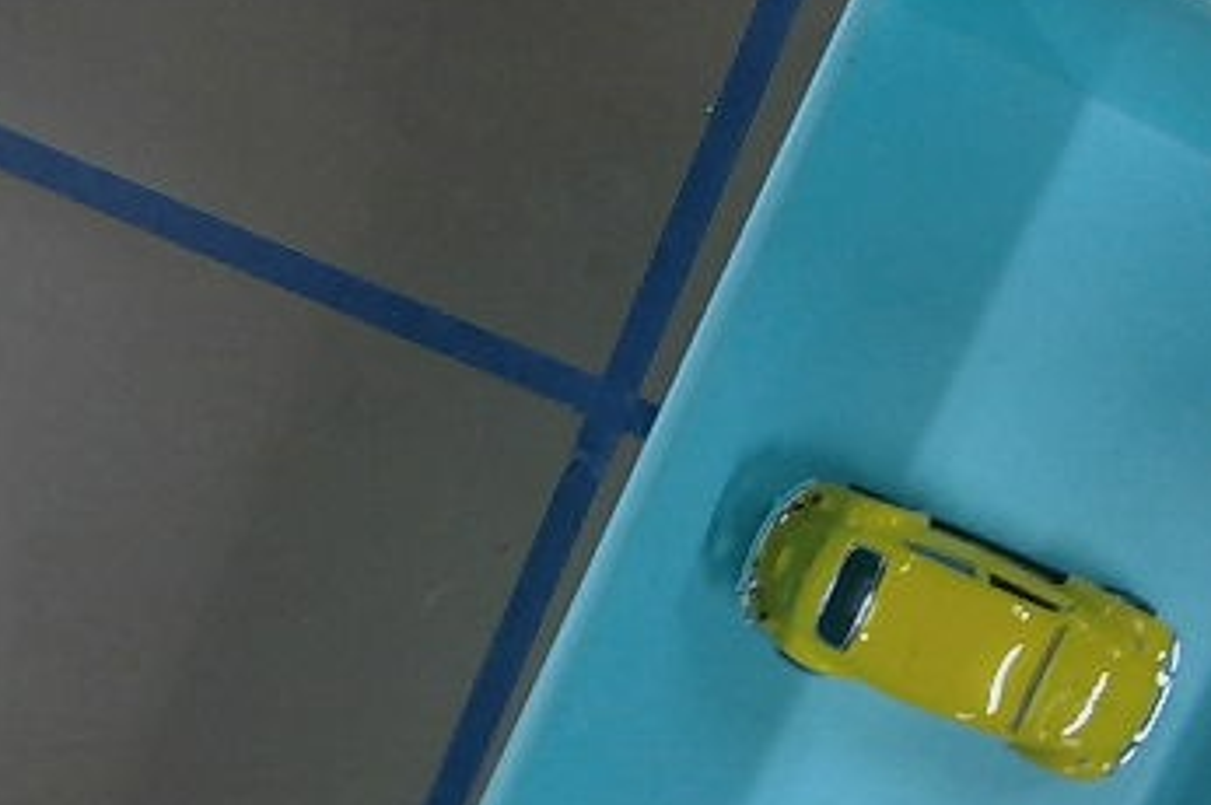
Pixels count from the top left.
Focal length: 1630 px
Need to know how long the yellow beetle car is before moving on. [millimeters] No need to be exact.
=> 111 mm
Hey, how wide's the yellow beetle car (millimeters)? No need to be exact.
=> 44 mm
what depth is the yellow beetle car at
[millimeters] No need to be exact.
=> 384 mm
